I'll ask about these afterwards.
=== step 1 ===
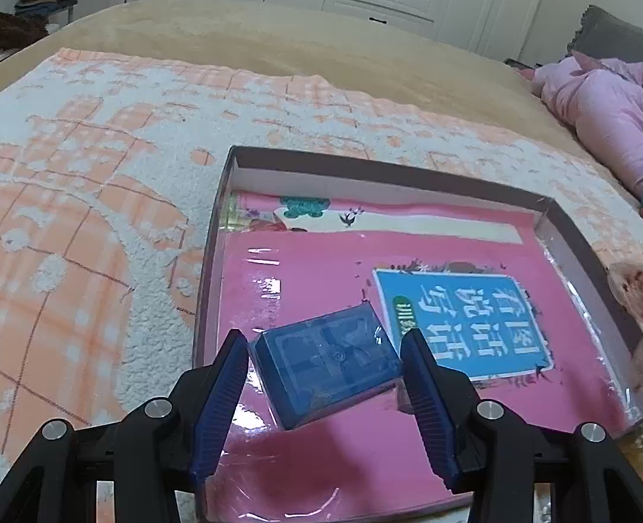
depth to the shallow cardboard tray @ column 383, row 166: 26.8 cm
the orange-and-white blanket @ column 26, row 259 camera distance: 17.3 cm
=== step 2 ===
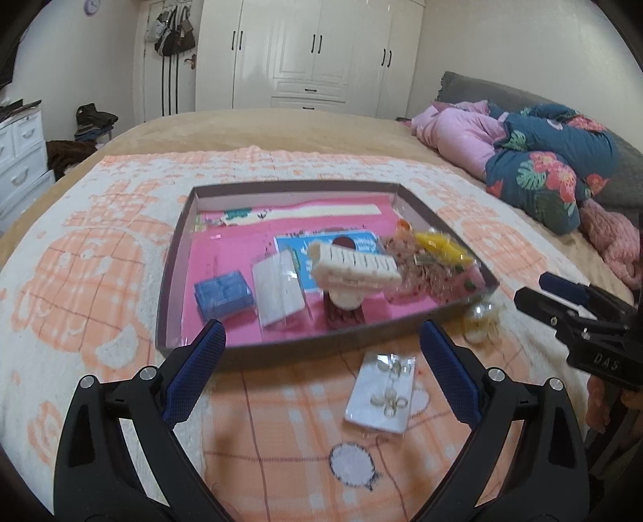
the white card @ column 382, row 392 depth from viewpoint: 14.1 cm
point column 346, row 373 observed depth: 16.3 cm
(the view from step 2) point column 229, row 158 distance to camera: 46.3 cm
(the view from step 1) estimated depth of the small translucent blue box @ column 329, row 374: 10.3 cm
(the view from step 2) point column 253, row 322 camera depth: 18.5 cm
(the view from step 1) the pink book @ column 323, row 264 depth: 23.0 cm
